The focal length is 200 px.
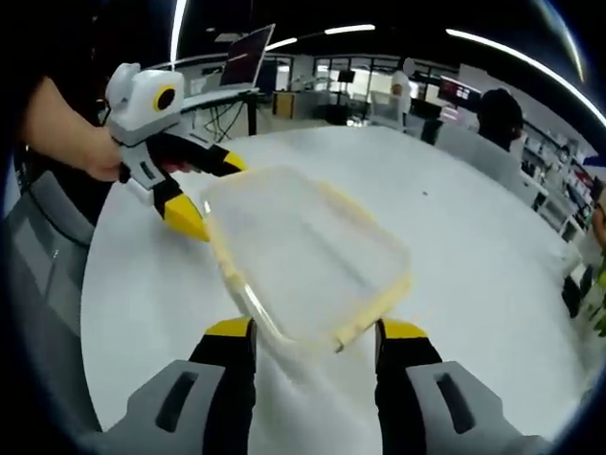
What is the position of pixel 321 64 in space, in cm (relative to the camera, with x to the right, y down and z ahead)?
(43.4, -450.6, 425.9)

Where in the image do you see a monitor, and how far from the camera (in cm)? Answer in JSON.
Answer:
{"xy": [249, 63], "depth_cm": 49.8}

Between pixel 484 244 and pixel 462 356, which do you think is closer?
pixel 462 356

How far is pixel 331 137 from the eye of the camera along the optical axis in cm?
60.2

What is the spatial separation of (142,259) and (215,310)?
0.434 feet

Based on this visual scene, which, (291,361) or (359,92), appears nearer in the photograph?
(291,361)

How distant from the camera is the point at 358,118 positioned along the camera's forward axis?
434.0 cm

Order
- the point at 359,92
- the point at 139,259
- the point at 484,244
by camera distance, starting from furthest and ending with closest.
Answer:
the point at 359,92 → the point at 484,244 → the point at 139,259

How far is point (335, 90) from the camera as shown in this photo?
172.04 inches

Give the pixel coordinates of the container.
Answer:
(304, 252)

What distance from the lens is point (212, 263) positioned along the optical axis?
0.197 m

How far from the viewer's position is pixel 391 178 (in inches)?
14.95

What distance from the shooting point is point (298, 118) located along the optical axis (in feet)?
14.975

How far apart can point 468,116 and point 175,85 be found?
11.719 ft

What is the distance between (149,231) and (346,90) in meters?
5.561

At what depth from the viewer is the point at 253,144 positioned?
513 mm

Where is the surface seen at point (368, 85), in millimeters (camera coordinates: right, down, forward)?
(1625, -3684, 4113)

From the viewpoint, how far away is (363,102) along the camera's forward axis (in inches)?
166.87

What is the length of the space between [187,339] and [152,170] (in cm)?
14.9
